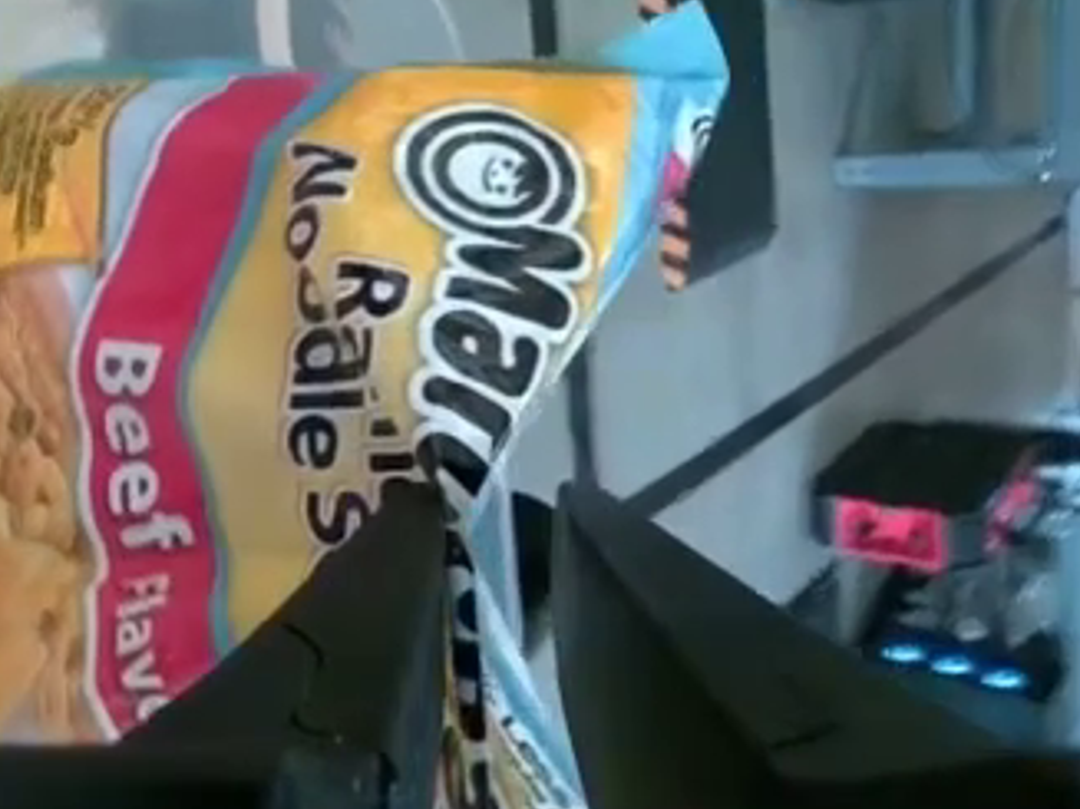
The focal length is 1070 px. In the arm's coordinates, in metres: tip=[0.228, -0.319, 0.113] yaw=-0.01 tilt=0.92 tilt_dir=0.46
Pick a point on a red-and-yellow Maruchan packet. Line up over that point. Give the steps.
Red-and-yellow Maruchan packet: at (279, 265)
Going straight down, the gripper lands at: (498, 535)
Error right in the picture ~ -0.005 m
Error up in the picture ~ 0.029 m
Picture right, in the arm's axes = (cos(yaw), sin(yaw)) = (cos(-0.01), sin(-0.01)) = (1.000, -0.010)
Picture up, in the arm's axes = (-sin(yaw), cos(yaw)) = (0.010, 1.000)
Move = error right * picture right + error up * picture up = -0.005 * (1.000, -0.010) + 0.029 * (0.010, 1.000) = (-0.005, 0.029) m
Target = tip + move = (0.228, -0.319) + (-0.005, 0.029) = (0.223, -0.290) m
Distance to move = sqrt((-0.005)**2 + 0.029**2) = 0.029 m
Already lined up (within 0.02 m)? 0.029 >= 0.02, so no
